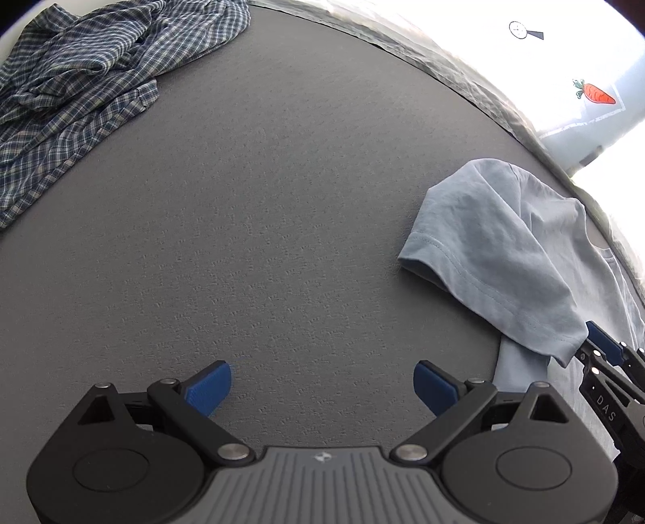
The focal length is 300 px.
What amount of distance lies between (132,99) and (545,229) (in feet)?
1.476

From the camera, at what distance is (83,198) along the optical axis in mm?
162

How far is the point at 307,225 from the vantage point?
0.200 metres

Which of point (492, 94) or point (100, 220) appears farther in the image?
point (492, 94)

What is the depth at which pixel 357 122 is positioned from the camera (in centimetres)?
25.0

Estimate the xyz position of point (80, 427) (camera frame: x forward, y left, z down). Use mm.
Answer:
(55, 65, 36)

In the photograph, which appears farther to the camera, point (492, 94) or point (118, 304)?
point (492, 94)

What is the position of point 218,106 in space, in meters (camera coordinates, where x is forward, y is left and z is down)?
(0.217, 0.090, -0.163)

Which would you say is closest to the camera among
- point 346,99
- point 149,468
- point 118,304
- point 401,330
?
point 149,468

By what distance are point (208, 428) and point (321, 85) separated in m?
0.315

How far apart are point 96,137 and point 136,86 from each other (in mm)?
64

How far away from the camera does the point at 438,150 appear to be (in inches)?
10.62

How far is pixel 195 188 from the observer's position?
0.614 ft

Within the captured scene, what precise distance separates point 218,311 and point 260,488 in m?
0.131

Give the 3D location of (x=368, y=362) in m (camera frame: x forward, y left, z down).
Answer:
(0.181, -0.029, 0.043)

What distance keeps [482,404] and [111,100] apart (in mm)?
320

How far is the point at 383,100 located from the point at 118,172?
270mm

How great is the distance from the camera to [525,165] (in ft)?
1.075

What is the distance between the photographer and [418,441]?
0.064 m

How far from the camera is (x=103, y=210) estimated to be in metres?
0.165

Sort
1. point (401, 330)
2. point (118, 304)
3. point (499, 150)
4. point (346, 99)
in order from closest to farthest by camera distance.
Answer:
point (118, 304)
point (401, 330)
point (346, 99)
point (499, 150)

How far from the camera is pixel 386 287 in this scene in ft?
0.658

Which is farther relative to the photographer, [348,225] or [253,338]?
[348,225]
